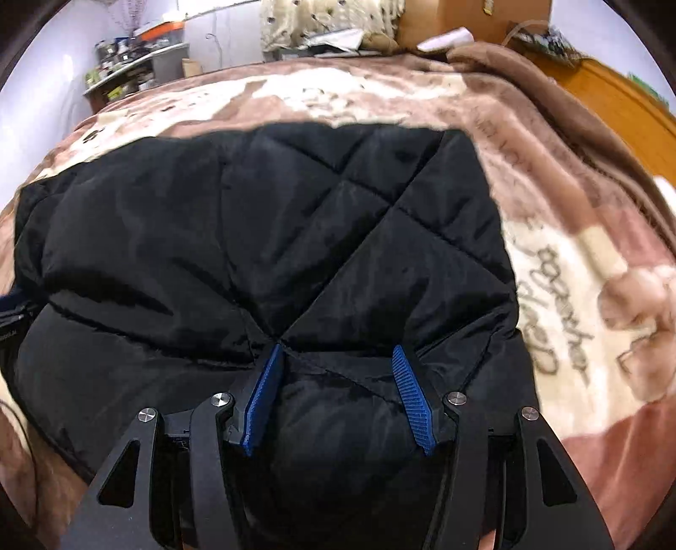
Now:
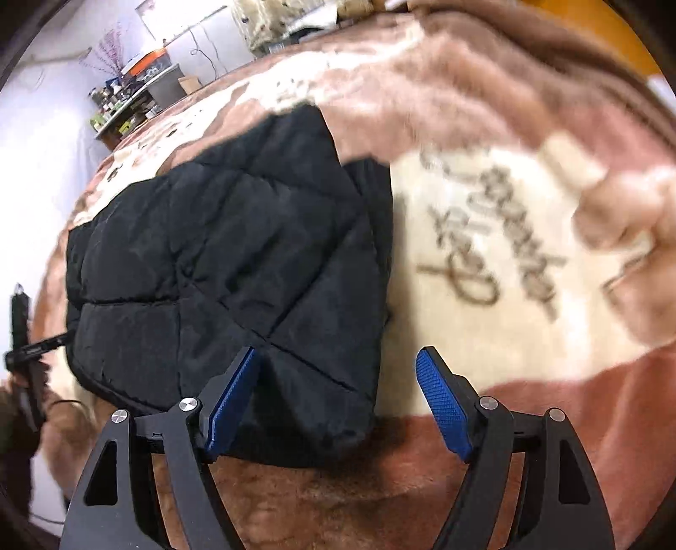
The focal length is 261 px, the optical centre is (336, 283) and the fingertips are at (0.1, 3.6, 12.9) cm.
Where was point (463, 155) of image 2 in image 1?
[525, 229]
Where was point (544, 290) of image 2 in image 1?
[582, 361]
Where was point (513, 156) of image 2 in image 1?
[558, 238]
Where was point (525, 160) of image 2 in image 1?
[567, 243]
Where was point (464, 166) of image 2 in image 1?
[526, 240]
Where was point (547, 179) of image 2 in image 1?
[582, 264]
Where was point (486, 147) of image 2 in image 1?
[540, 225]
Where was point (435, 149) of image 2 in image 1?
[504, 216]
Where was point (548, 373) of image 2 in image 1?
[584, 428]
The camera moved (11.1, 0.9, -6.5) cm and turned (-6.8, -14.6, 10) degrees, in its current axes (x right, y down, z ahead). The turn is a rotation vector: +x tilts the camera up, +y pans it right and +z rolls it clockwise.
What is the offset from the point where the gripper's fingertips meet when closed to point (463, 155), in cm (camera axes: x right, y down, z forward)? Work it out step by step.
In image 1: (525, 229)
Lens distortion: too large to triangulate
Depth ≈ 22.6 cm
Right of the camera ≈ 13.4 cm
Down from the camera ≈ -13.4 cm
Offset = (right, down, depth) − fingertips = (13.4, -13.4, 22.6) − (0.1, 3.6, 12.9) = (13.3, -17.0, 9.7) cm
If I closed now, would that point be between the fingertips? no
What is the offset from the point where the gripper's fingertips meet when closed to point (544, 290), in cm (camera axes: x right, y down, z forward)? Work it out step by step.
In image 1: (582, 361)
Lens distortion: too large to triangulate
Depth ≈ 16.2 cm
Right of the camera ≈ 17.0 cm
Down from the camera ≈ 0.5 cm
Offset = (right, down, depth) − fingertips = (17.0, 0.5, 16.2) − (0.1, 3.6, 12.9) = (16.9, -3.1, 3.3) cm
If I closed now, would that point be between the fingertips? no
